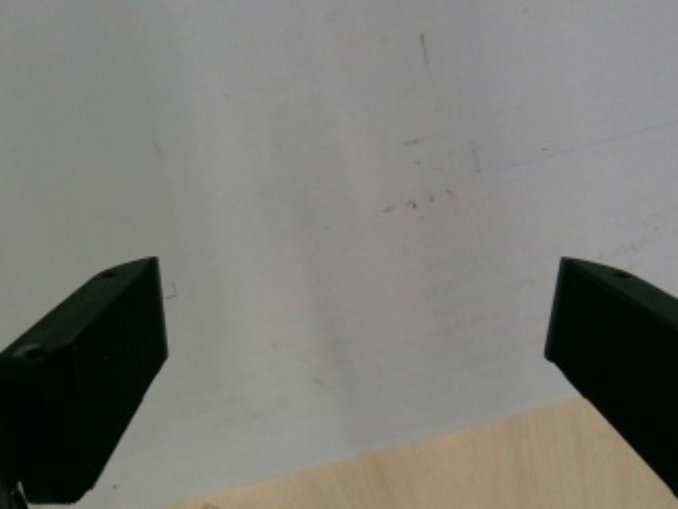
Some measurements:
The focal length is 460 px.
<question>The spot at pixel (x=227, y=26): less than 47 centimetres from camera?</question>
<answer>Yes</answer>
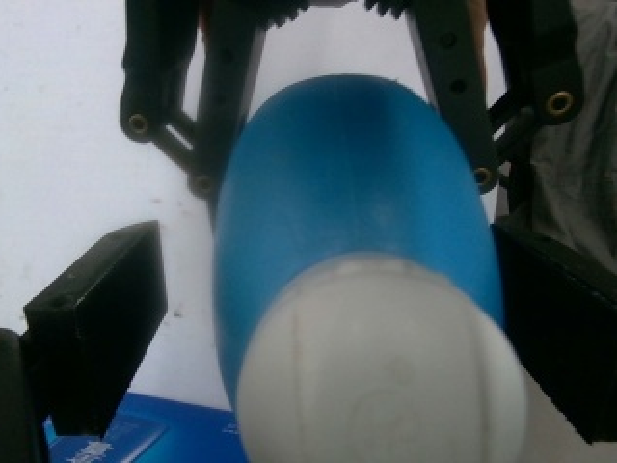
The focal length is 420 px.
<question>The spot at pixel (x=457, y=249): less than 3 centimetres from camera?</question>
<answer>No</answer>
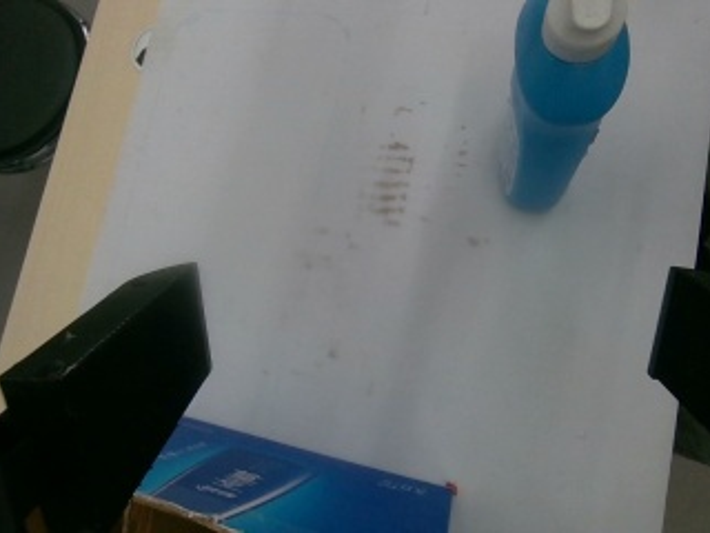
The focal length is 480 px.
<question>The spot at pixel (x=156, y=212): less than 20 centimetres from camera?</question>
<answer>No</answer>
